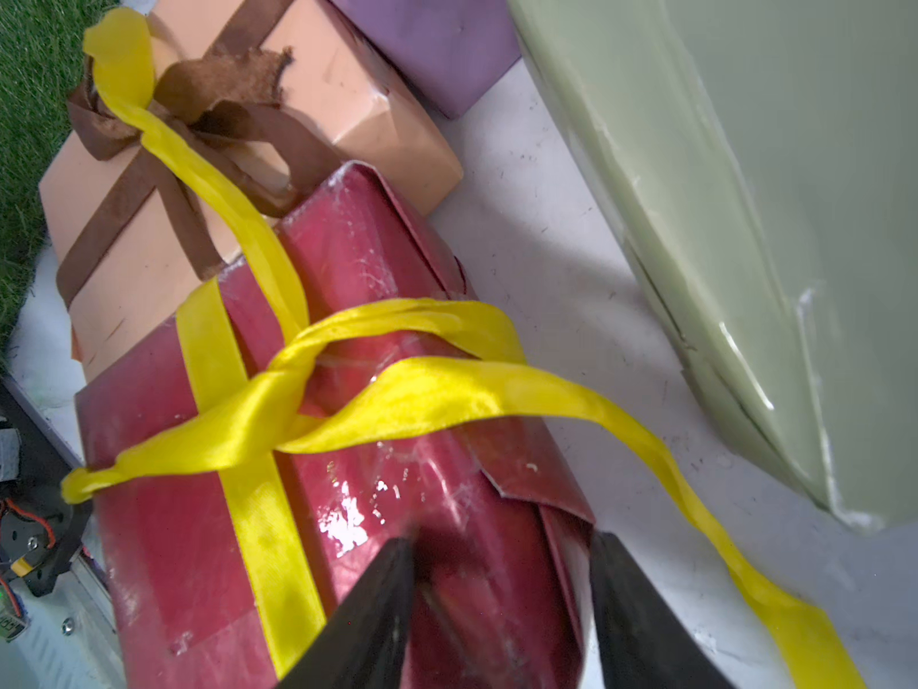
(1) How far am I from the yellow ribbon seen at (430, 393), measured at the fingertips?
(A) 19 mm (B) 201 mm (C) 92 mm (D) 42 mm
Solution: D
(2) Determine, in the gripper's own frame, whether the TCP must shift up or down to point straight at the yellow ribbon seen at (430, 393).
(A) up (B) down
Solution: A
